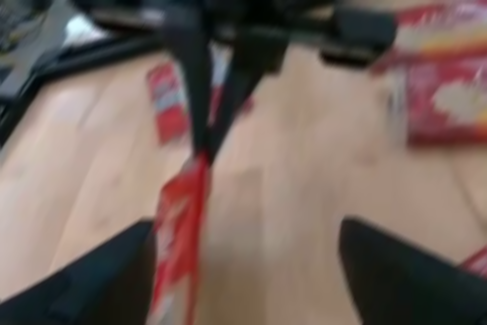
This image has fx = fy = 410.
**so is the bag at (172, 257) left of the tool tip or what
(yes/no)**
Yes.

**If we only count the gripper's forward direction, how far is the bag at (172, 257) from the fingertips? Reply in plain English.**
Something like 2.9 inches.

